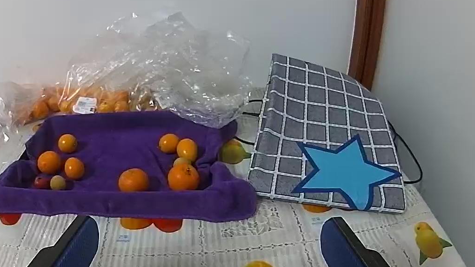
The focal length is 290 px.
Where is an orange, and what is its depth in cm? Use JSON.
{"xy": [133, 180], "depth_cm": 37.4}
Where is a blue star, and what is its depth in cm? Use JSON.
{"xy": [342, 170], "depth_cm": 39.2}
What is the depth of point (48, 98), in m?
0.592
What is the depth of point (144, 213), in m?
0.356
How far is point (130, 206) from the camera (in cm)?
35.2
